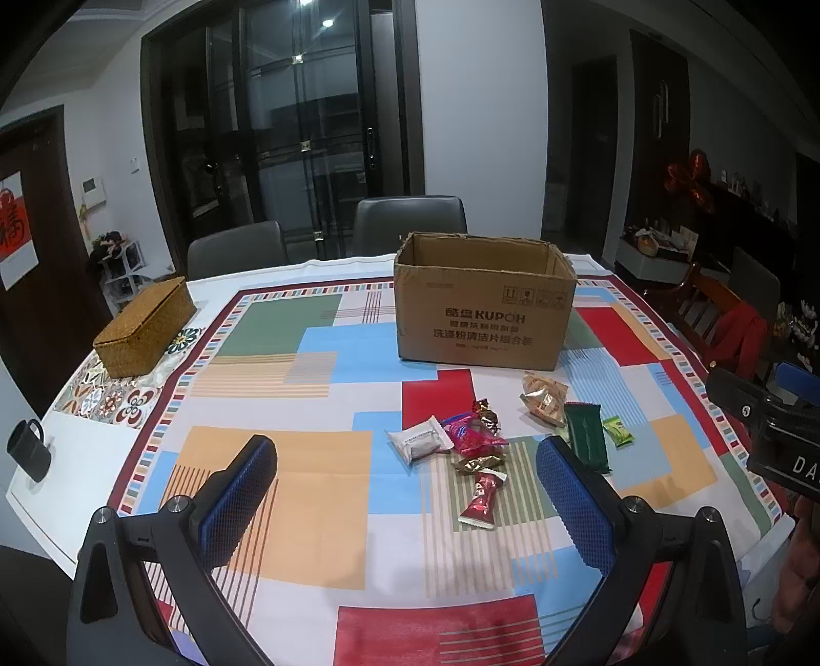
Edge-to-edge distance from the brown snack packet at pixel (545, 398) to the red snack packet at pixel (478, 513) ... 91 mm
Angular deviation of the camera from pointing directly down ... 55°
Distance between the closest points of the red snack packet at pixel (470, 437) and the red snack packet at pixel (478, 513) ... 16 mm
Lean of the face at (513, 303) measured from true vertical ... 0°
